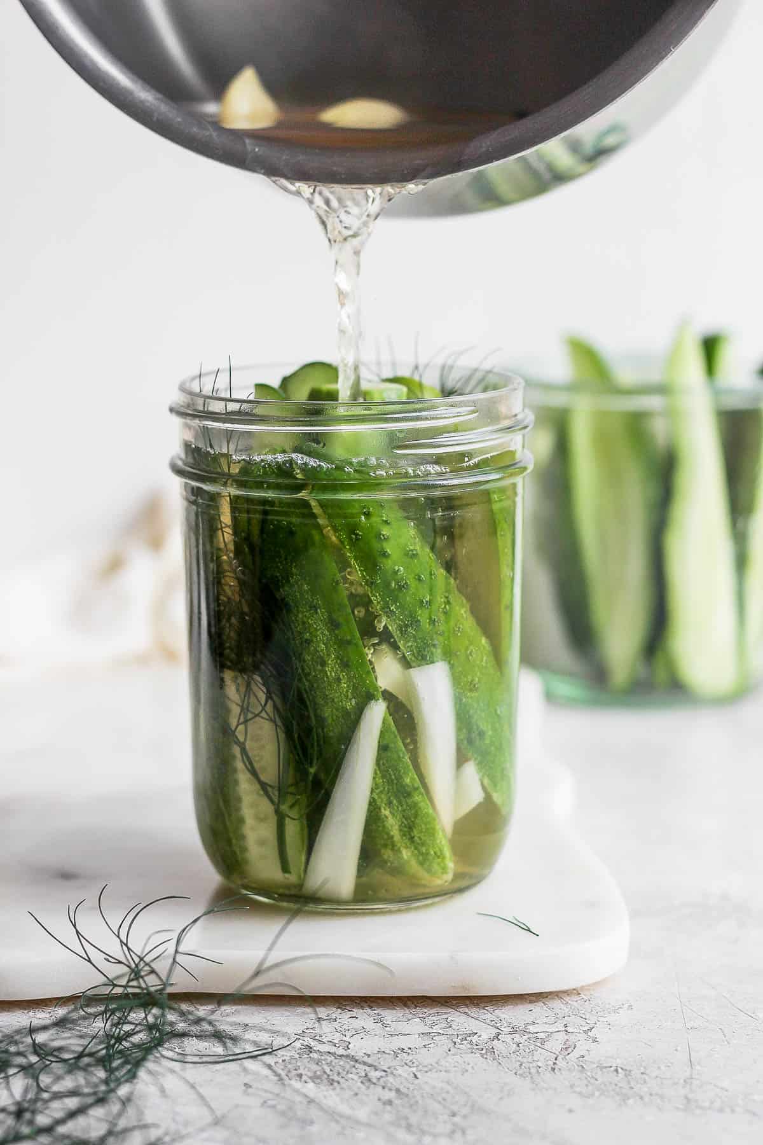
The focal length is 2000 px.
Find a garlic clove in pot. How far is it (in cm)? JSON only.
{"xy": [365, 114], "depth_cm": 47.7}
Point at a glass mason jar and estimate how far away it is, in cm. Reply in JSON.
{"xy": [351, 637], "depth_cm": 45.8}
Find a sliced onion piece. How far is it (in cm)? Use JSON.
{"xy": [346, 814], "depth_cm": 46.2}
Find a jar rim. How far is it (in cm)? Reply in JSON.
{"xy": [355, 416], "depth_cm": 45.4}
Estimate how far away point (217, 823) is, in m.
0.485
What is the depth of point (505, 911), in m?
0.486
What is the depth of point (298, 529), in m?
0.459
